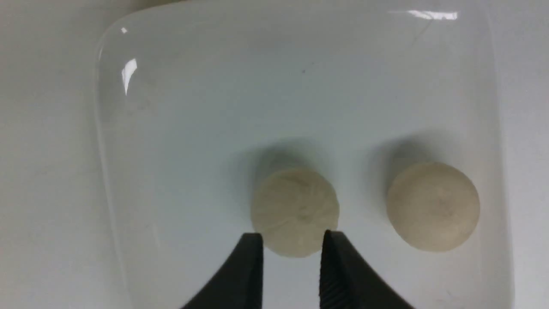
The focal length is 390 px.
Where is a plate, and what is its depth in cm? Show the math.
Pixel: (193, 129)
Opposite edges: (102, 154), (501, 154)
Apparent size = 501 - 102 = 399 px
Actual size ≈ 26.1 cm
Depth = focal length * actual size / apparent size = 390 * 26.1 / 399 = 25.5 cm
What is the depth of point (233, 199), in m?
0.248
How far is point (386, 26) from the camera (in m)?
0.247
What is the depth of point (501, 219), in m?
0.264
